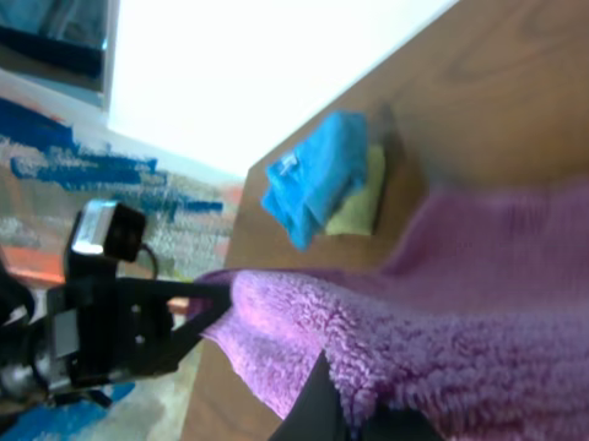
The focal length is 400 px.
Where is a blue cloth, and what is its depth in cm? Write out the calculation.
Location: (317, 175)
Edges: (276, 219), (365, 122)
Size in pixels = sqrt((365 - 276)^2 + (219 - 122)^2) = 132 px
Actual size ≈ 16.9 cm
Distance from the camera = focal length * actual size / size in pixels = 400 * 16.9 / 132 = 51.2 cm
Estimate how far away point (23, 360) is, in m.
0.252
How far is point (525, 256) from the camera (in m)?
0.279
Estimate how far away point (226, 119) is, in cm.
92.5
